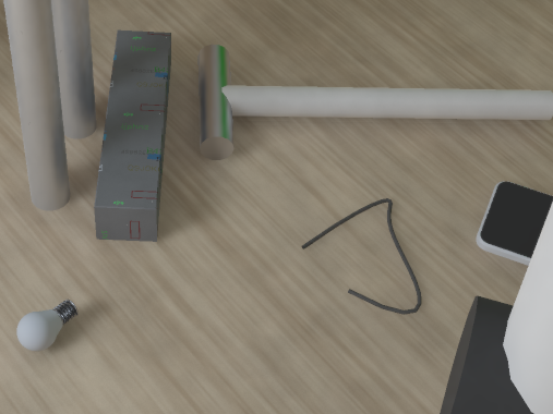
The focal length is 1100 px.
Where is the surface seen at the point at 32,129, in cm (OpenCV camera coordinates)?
(-17.0, -5.4, 76.5)

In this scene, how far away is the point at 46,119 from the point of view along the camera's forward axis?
0.759 metres

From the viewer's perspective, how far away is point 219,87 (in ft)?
2.934

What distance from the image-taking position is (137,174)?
31.84 inches

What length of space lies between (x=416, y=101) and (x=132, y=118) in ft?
0.767

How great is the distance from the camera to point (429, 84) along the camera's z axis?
3.136 feet

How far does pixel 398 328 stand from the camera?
78.1cm

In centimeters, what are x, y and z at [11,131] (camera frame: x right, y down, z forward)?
(-21.3, -6.1, 88.1)

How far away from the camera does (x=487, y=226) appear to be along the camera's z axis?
0.841 metres

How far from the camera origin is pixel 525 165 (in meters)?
0.899

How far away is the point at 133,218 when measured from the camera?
795mm
